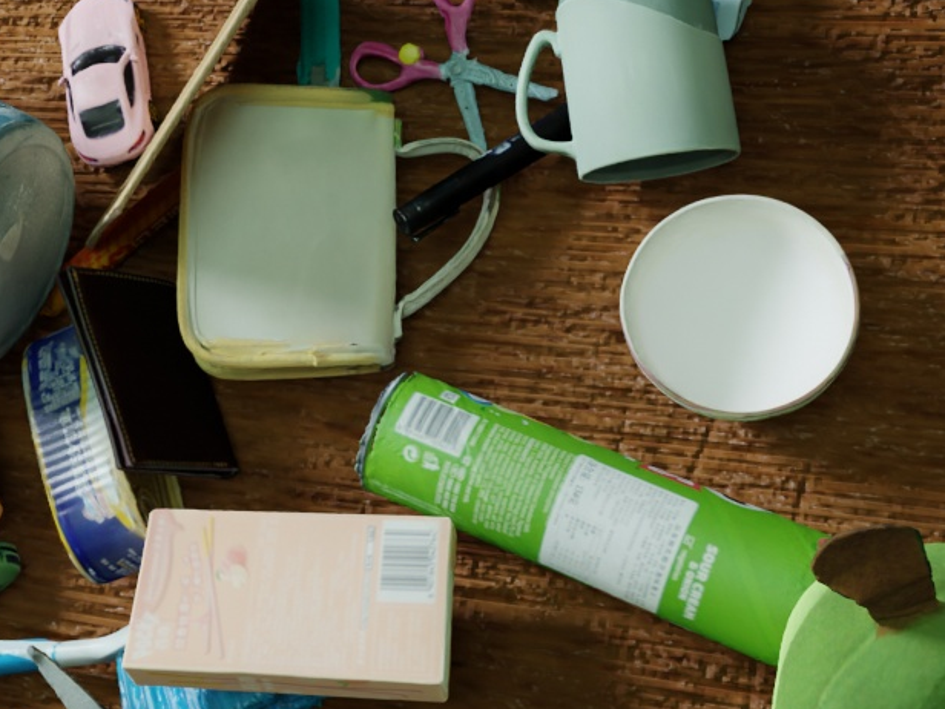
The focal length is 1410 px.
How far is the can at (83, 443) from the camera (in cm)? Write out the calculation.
Endpoints: (26, 348), (138, 571)
True span: about 13.9 cm
Apparent span = sqrt((138 - 26)^2 + (571 - 348)^2) = 250 px
Depth = focal length * true span / apparent span = 1410 * 13.9 / 250 = 78.4 cm
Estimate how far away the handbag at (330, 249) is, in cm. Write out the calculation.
Endpoints: (178, 229), (493, 227)
True span: about 17.8 cm
Apparent span = sqrt((493 - 178)^2 + (229 - 227)^2) = 315 px
Depth = focal length * true span / apparent span = 1410 * 17.8 / 315 = 79.7 cm
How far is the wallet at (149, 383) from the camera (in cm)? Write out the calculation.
Endpoints: (115, 271), (183, 474)
True span: about 11.8 cm
Apparent span = sqrt((183 - 115)^2 + (474 - 271)^2) = 214 px
Depth = focal length * true span / apparent span = 1410 * 11.8 / 214 = 77.7 cm
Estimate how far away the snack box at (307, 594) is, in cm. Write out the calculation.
Endpoints: (133, 598), (451, 611)
True span: about 15.7 cm
Apparent span = sqrt((451 - 133)^2 + (611 - 598)^2) = 318 px
Depth = focal length * true span / apparent span = 1410 * 15.7 / 318 = 69.6 cm
